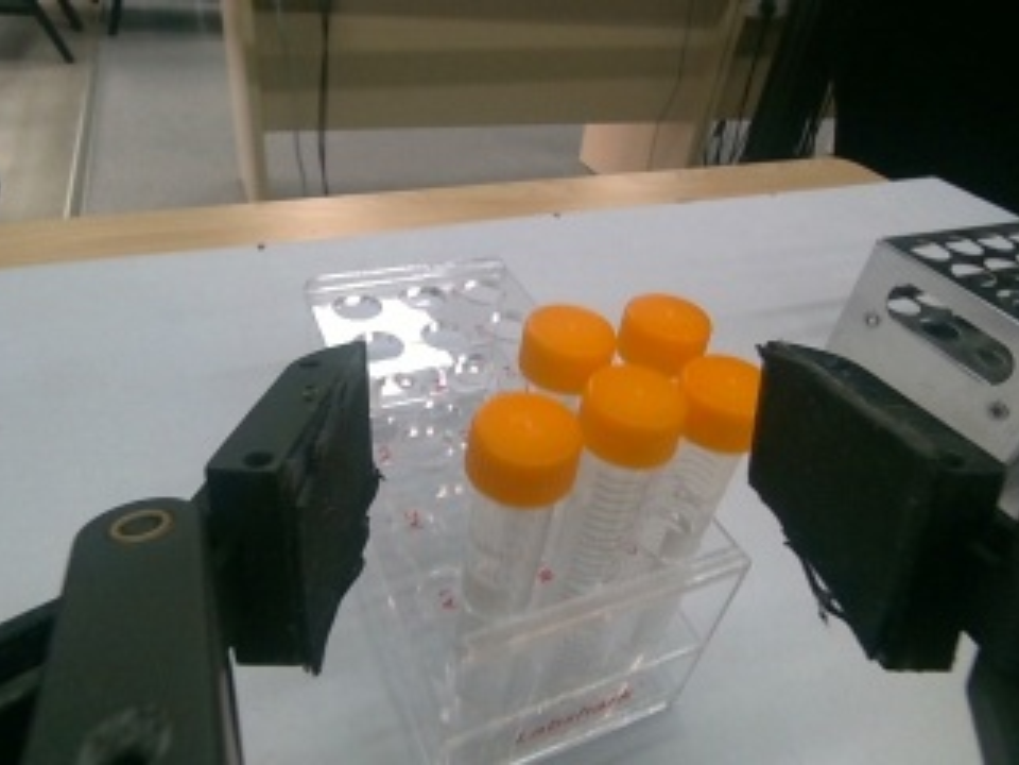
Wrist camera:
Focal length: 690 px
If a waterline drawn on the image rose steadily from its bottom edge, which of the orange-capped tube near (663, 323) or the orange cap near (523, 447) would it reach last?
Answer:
The orange-capped tube.
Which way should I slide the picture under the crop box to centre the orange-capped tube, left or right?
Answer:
Left.
